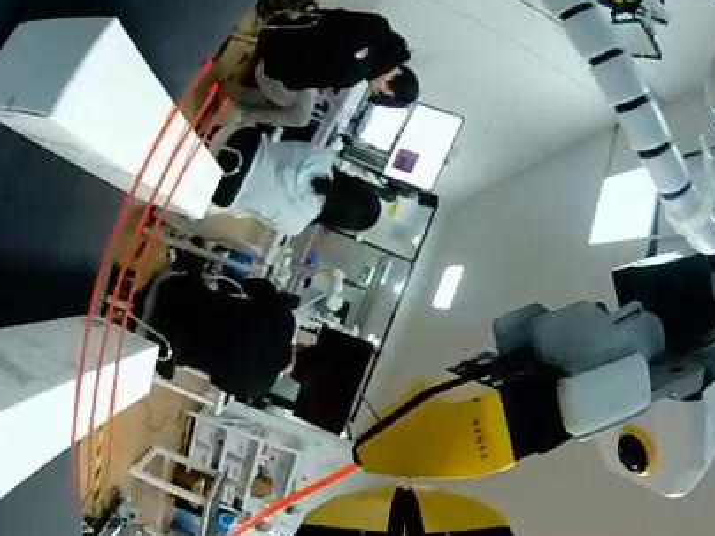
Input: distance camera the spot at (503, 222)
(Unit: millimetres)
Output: around 4076 mm
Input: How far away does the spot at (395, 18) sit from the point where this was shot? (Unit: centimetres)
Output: around 247.0 cm
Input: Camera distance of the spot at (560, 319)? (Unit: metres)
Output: around 0.111 m
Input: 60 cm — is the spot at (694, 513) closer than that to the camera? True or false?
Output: false
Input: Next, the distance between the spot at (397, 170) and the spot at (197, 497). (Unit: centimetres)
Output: around 282.4 cm
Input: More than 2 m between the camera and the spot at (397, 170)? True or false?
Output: true
